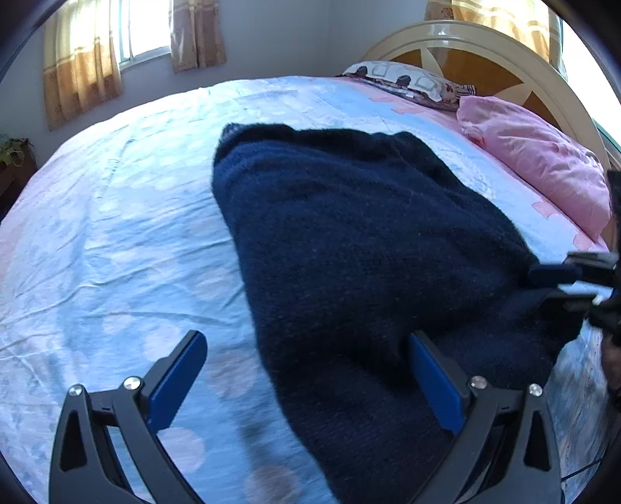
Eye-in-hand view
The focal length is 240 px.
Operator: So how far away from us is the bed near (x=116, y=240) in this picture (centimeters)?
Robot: 19.1 centimeters
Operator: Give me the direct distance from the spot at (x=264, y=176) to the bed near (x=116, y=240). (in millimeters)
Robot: 180 millimeters
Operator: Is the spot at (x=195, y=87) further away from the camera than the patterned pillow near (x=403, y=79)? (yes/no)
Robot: yes
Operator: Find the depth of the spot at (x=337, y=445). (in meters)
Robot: 0.075 meters
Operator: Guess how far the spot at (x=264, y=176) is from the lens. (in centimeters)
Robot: 14.2 centimeters
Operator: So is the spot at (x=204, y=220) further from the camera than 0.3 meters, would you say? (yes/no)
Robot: no
